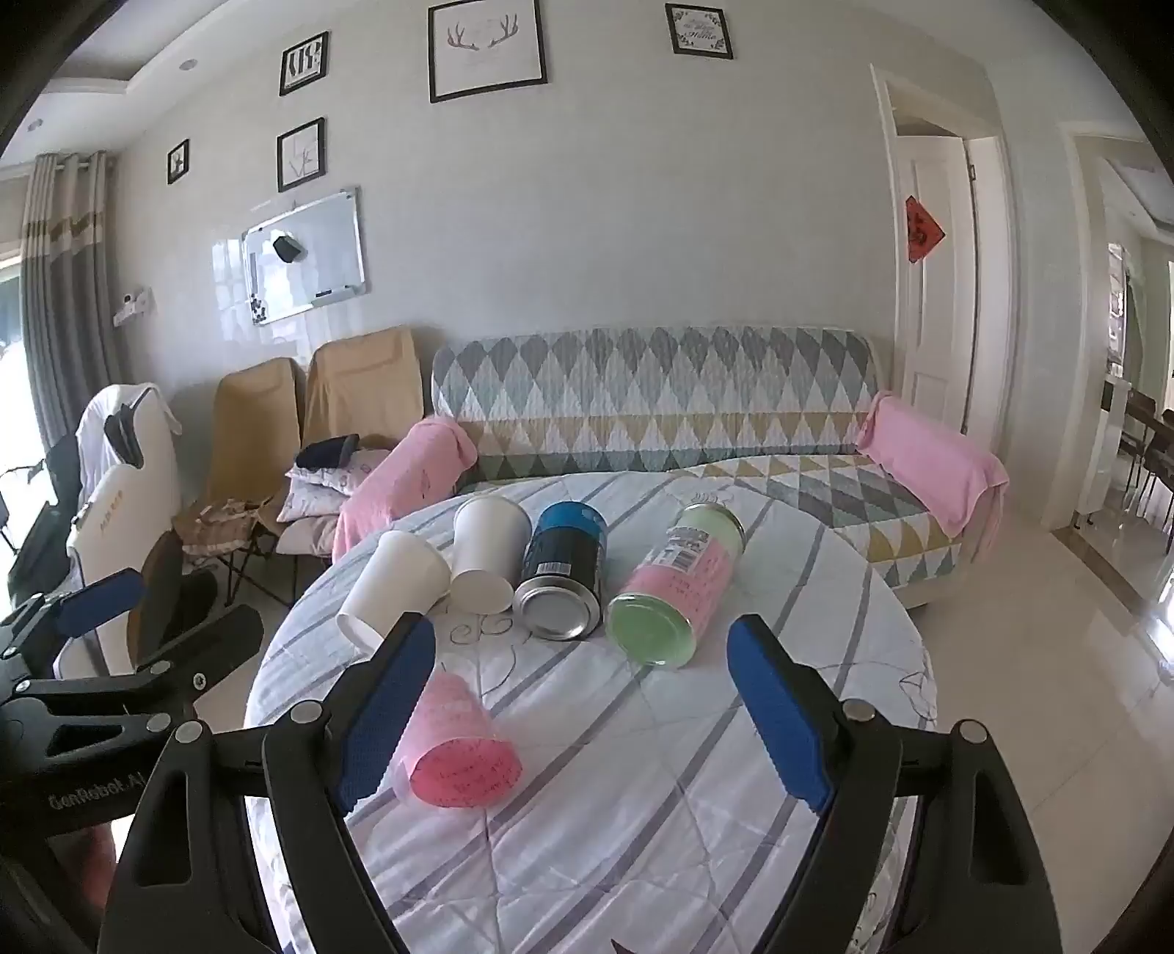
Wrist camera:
After rotating this photo by 360 degrees, is the green-and-pink can at (662, 610) to the right or left of the pink cup at (450, 756)? right
A sideways reach starts at the white paper cup at (405, 574) and ends at the green-and-pink can at (662, 610). Which image direction is that, left or right? right
Should someone behind the camera, looking the same way, grab the white paper cup at (405, 574) with their left or right hand if they want to reach across their body? right
If this image loads line by line from the bottom up, which of the green-and-pink can at (662, 610) or the pink cup at (450, 756) appears on screen first? the pink cup
